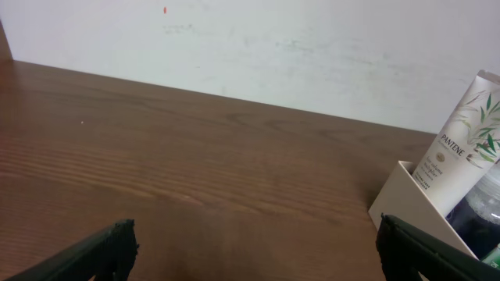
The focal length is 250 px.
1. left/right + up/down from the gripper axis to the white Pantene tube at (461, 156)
Right by 19.8 cm / down by 4.5 cm
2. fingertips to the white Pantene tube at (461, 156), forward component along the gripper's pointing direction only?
13.7 cm
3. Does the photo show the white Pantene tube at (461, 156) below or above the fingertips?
Above
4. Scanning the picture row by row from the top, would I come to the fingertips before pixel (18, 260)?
Yes
